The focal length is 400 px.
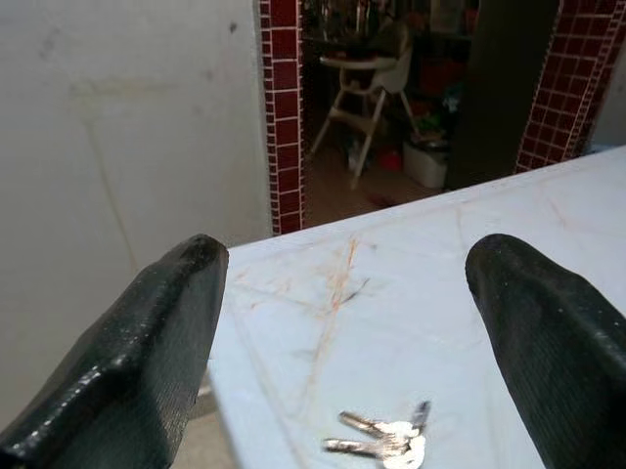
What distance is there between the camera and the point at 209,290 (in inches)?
3.44

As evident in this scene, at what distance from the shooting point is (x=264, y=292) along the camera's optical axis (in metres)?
0.340

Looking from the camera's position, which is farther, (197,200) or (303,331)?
(197,200)

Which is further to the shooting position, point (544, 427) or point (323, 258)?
point (323, 258)

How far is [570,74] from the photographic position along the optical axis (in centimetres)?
111.6

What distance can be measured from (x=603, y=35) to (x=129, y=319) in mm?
1356

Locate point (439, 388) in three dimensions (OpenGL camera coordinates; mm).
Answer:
(85, -106, -256)

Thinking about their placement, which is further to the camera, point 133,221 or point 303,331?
point 133,221

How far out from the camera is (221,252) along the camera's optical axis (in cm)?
9.9

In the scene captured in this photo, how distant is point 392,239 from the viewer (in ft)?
1.349

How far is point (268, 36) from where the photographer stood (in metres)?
0.684

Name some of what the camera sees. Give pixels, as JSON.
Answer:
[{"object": "white high chair", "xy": [367, 98]}]

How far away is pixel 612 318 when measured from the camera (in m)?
0.064

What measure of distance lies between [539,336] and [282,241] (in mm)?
344

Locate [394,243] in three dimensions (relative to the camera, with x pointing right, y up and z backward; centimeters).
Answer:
(8.8, -1.7, -40.6)

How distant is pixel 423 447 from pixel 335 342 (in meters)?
0.092

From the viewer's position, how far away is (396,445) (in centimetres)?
22.3

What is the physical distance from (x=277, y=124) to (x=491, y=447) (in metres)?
0.654
